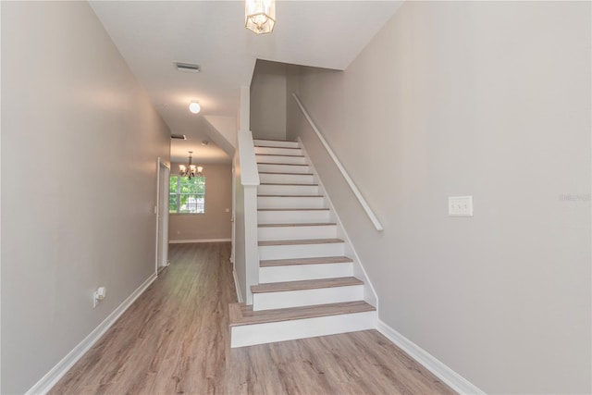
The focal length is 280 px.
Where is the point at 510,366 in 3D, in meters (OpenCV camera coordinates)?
(1.02, 0.81, 1.31)

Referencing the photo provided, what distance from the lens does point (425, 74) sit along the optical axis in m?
1.84

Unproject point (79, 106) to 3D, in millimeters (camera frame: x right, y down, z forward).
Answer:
(-1509, -631, 1919)

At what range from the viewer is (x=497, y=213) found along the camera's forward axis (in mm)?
1363

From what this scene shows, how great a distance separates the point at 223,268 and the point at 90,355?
3.15 meters

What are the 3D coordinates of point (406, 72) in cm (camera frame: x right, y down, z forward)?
(81, -91, 202)

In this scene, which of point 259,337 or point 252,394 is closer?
point 252,394

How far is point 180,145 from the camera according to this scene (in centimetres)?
673

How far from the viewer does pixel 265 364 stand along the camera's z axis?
1847 millimetres

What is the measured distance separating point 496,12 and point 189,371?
2.70m

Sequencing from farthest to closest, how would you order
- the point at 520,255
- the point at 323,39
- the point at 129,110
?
the point at 129,110 → the point at 323,39 → the point at 520,255

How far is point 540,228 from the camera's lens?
1180 millimetres

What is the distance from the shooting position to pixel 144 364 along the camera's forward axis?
74.7 inches

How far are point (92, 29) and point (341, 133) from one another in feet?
7.89

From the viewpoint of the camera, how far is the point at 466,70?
5.03 ft

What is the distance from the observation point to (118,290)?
276cm

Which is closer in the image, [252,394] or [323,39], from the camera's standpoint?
[252,394]

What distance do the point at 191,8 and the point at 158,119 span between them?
2.72m

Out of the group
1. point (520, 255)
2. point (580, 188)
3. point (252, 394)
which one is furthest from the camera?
point (252, 394)

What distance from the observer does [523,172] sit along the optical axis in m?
1.25

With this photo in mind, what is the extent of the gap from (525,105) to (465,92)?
0.36 m

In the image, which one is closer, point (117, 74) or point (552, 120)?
point (552, 120)

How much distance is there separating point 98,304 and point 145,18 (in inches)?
92.2
